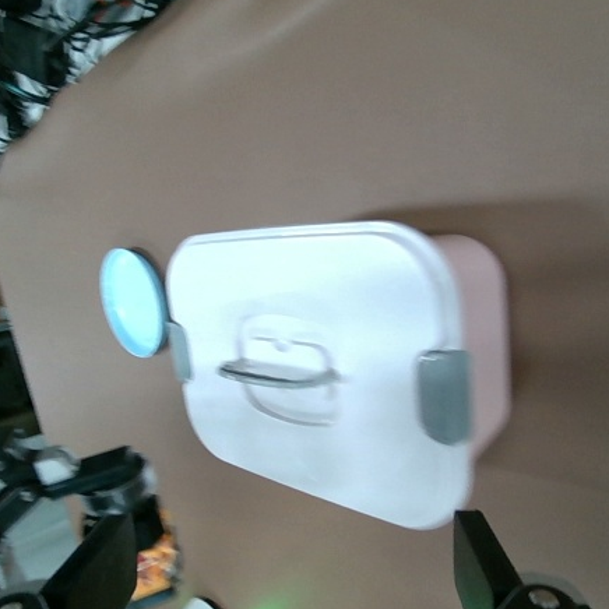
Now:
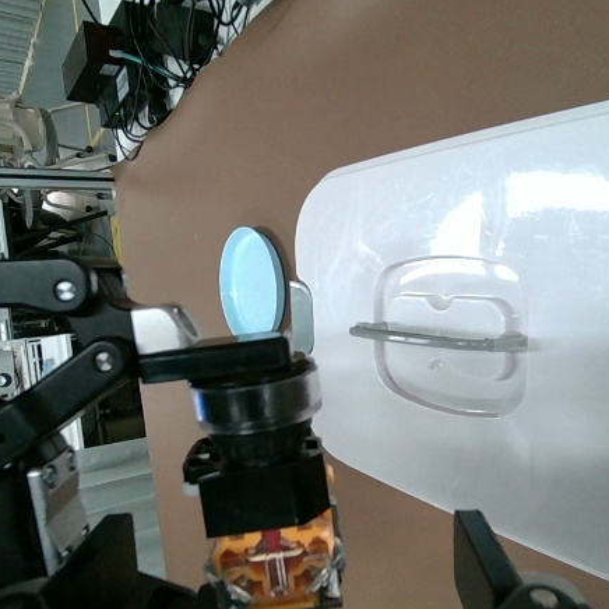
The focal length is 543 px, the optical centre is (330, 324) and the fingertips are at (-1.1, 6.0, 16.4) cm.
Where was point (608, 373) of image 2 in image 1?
[383, 398]
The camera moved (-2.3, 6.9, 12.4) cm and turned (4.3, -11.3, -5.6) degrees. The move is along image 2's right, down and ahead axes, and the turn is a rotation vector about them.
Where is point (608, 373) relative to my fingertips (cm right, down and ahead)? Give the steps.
Match in image 1: (383, 398)
Lens distortion: small
With the camera's turn undone = (383, 398) rotated by (-4.3, 11.3, 5.6) degrees = (486, 454)
Shift in x = 486 - 608 = -122 px
Pixels from centre = 486 - 330 = 156 px
Depth = (focal length * move right - pixels from centre * move ahead) / shift = (543 * (-2.3) - 156 * 12.4) / (-122) = (-1248.9 - 1934.4) / (-122) = -3183.3 / (-122) = 26.1 cm
Right of the camera = (x - centre x) * depth / focal length = (608 - 330) * 26.1 / 543 = 13.4 cm
Down from the camera = (y - centre y) * depth / focal length = (373 - 324) * 26.1 / 543 = 2.4 cm
Offset = (right, down, depth) - fingertips = (13.4, 2.4, 26.1) - (-1.1, 6.0, 16.4) = (14.5, -3.6, 9.7) cm
Between the fingers? no
